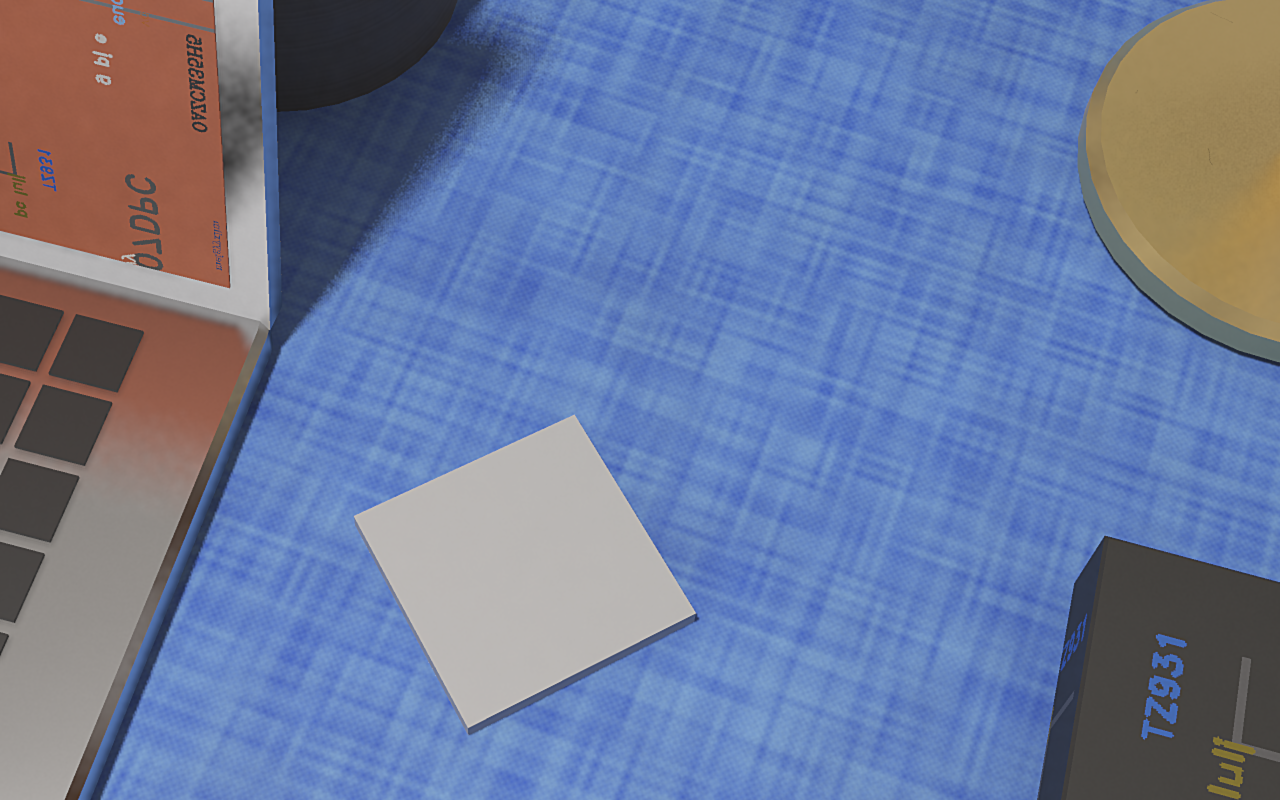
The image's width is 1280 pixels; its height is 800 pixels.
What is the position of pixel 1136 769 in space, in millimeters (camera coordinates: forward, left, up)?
(388, -99, -74)

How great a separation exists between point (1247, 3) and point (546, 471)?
0.226 m

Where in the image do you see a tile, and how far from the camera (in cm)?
[523, 572], 42.4 cm

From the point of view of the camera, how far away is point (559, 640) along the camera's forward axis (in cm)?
41.7

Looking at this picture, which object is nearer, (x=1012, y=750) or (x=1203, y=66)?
(x=1012, y=750)

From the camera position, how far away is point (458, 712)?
0.409m

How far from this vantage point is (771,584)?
43.2cm

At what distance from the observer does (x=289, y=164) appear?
478 mm

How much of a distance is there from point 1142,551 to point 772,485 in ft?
0.274

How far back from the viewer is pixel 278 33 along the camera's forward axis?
460 mm

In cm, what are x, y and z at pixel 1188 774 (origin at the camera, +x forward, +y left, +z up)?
(38.8, -10.9, -7.5)

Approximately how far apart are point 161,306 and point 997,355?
196mm

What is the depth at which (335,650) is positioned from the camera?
0.418m

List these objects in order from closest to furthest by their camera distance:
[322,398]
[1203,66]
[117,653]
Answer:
1. [117,653]
2. [322,398]
3. [1203,66]

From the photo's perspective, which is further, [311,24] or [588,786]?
[311,24]

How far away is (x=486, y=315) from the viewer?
461mm

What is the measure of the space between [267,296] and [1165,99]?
228 mm

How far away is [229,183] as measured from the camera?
1.354 feet
